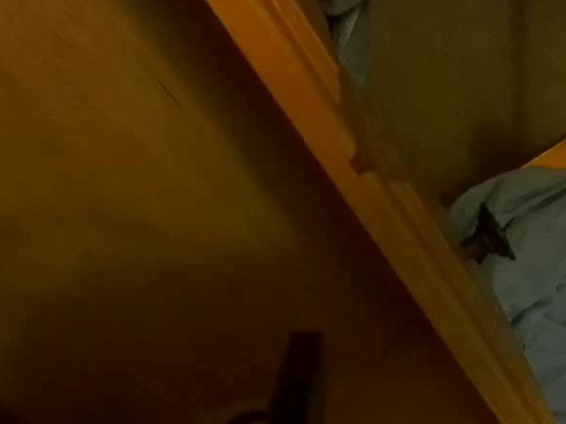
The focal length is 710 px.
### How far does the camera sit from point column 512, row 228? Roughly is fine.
Roughly 0.52 m.

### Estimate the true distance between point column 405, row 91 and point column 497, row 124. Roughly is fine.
Roughly 0.14 m.

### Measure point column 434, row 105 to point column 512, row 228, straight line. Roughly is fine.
Roughly 0.46 m.

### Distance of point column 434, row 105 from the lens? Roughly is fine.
Roughly 0.95 m.

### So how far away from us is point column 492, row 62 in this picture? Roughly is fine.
Roughly 0.92 m.

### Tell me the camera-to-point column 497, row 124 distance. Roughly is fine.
Roughly 0.96 m.

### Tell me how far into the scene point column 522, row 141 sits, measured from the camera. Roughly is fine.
Roughly 0.97 m.

